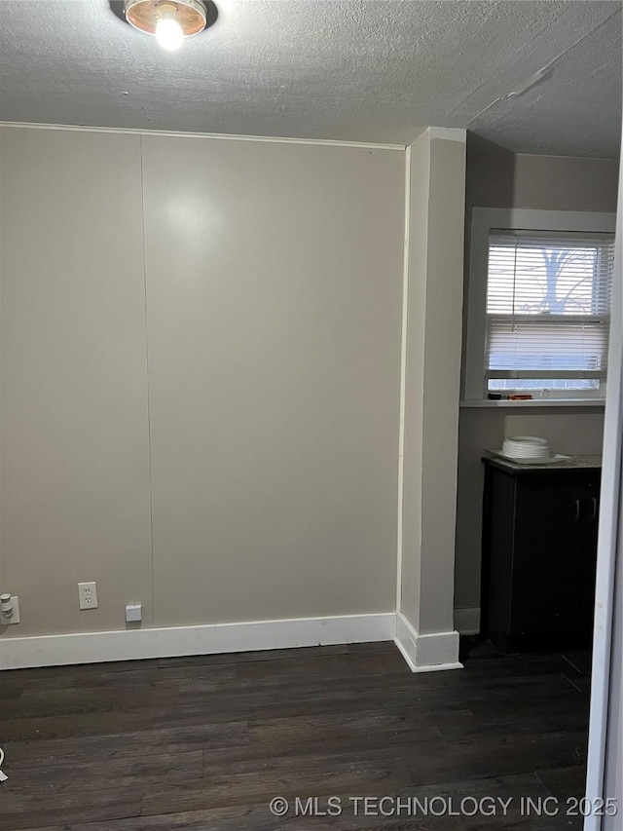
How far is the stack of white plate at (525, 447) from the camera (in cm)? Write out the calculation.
Edges: (500, 450), (549, 449)
Real size ≈ 24.1 cm
Apparent size = √((549 - 500)² + (450 - 449)²) = 49 px
Focal length ≈ 590 px
Depth = focal length × real size / apparent size = 590 × 24.1 / 49 = 290.2 cm
